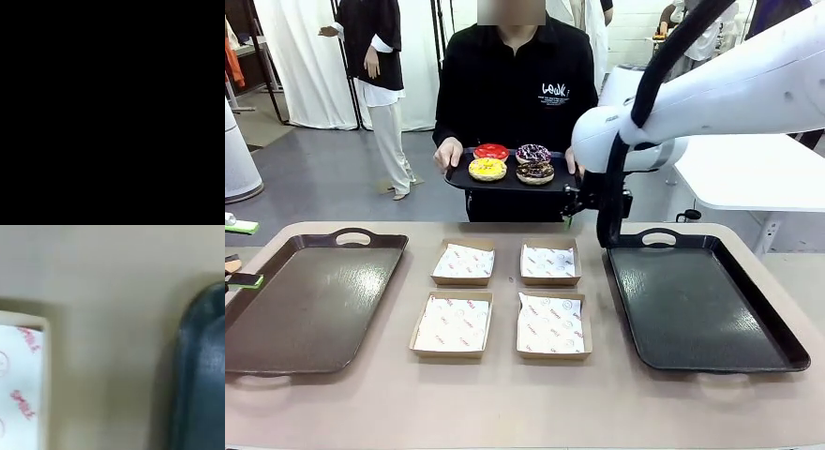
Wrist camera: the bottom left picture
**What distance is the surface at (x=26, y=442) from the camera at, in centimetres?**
24.1 centimetres

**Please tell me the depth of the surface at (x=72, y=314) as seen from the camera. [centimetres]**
23.2 centimetres

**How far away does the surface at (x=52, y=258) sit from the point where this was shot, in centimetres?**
22.7 centimetres

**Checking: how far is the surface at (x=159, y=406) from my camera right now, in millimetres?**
241 millimetres

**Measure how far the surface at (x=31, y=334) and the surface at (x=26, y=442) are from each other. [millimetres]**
72 millimetres

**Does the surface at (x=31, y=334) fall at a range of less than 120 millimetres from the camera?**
nope

